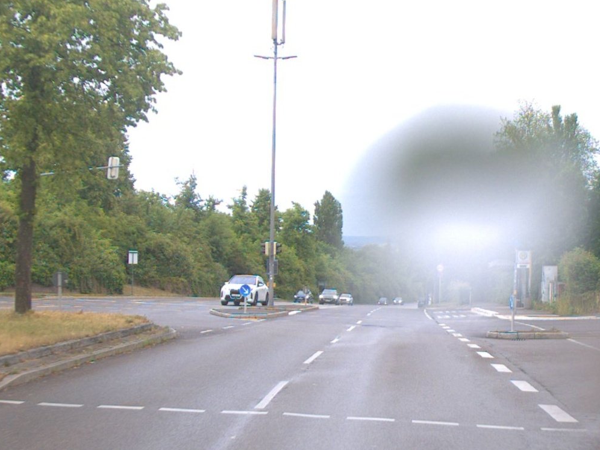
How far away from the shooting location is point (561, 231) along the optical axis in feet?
183

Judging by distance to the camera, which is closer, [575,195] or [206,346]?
[206,346]

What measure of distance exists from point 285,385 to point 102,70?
8825 millimetres

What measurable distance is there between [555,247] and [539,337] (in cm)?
2786

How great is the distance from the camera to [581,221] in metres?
53.5

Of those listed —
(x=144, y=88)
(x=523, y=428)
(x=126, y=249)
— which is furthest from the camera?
(x=126, y=249)

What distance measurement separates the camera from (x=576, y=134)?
2272 inches

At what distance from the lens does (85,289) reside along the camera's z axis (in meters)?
59.0

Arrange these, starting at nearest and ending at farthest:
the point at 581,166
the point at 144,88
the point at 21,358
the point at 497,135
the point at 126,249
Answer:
the point at 21,358
the point at 144,88
the point at 581,166
the point at 497,135
the point at 126,249

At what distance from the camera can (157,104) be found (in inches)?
805

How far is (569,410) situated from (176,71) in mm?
11356

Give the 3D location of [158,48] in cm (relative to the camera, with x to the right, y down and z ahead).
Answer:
(-300, -358, 2120)

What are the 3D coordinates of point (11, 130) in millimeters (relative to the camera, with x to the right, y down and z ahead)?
(-5499, -1710, 19082)

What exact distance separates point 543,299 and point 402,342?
3058 cm

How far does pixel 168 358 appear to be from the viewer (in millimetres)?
17557

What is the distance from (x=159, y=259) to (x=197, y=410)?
65032 millimetres

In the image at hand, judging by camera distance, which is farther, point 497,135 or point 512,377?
point 497,135

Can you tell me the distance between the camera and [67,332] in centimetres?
1757

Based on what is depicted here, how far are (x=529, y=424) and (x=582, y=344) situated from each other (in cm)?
1402

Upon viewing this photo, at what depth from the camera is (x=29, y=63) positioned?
18493 millimetres

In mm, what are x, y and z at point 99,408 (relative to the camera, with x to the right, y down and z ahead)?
(-2314, 2025, 11343)

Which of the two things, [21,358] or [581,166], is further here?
[581,166]

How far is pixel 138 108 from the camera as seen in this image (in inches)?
786
